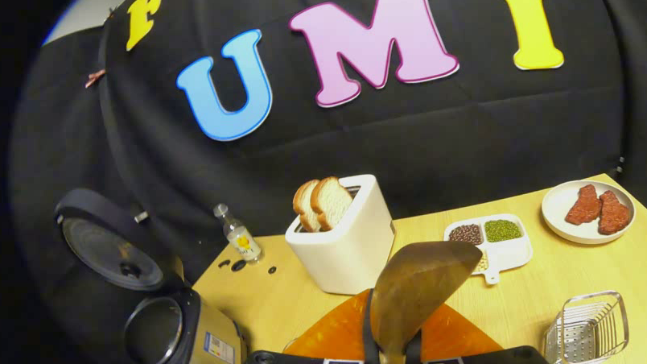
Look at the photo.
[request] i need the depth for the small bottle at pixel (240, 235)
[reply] 621 mm
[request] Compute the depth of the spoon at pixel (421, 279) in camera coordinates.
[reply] 74 mm
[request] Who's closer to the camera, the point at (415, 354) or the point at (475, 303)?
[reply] the point at (415, 354)
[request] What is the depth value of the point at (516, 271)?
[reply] 308 mm
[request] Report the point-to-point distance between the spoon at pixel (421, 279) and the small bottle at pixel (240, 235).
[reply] 610 mm
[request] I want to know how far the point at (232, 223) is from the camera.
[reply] 620 mm
